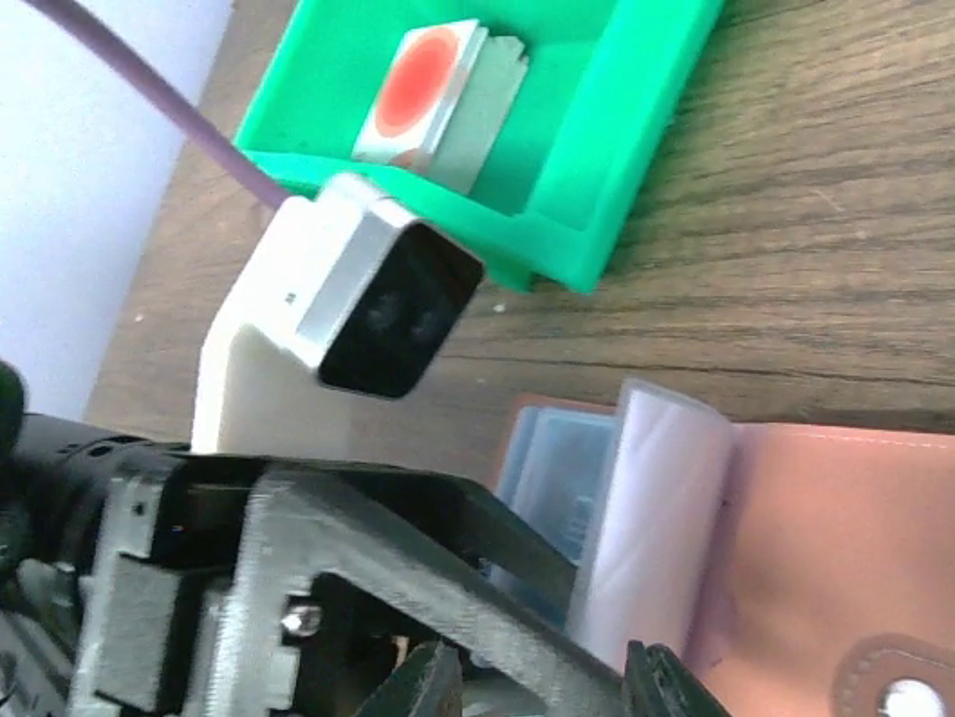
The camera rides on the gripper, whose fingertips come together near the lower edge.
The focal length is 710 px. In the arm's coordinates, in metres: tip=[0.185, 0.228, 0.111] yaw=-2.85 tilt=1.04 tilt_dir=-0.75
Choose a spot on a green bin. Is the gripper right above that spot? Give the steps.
Green bin: at (652, 127)
Going straight down, the gripper lands at: (777, 704)
Offset right in the image ≈ -0.013 m
Offset up in the image ≈ 0.164 m
Image right, in the arm's axes = (cos(yaw), sin(yaw)) = (cos(-2.85), sin(-2.85)) = (-0.958, -0.287)
Image up, in the arm's axes = (-sin(yaw), cos(yaw)) = (0.287, -0.958)
Move = offset right × image right + offset up × image up = -0.013 × (-0.958, -0.287) + 0.164 × (0.287, -0.958) = (0.060, -0.153) m
Goal = tip + move = (0.185, 0.228) + (0.060, -0.153) = (0.245, 0.075) m
Length of the move = √(0.060² + (-0.153)²) = 0.164 m
Lined up (within 0.02 m)? 0.164 ≥ 0.02, so no
